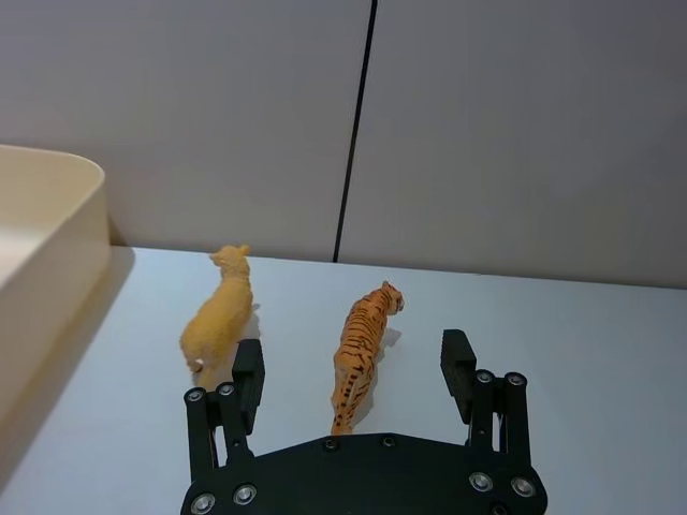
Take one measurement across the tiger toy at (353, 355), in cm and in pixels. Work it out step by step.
Actual size ~ 2.4 cm
Endpoints: (337, 349), (376, 364)
Size in pixels = sqrt((376 - 337)**2 + (364 - 349)**2) = 42 px
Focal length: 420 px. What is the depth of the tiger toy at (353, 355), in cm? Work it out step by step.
Distance from the camera = focal length * actual size / size in pixels = 420 * 2.4 / 42 = 24.0 cm
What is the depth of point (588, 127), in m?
0.328
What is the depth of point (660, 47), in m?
0.298
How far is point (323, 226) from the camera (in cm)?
37.3
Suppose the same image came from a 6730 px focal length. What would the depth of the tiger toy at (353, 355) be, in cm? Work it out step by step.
Distance from the camera = focal length * actual size / size in pixels = 6730 * 2.4 / 42 = 384.6 cm
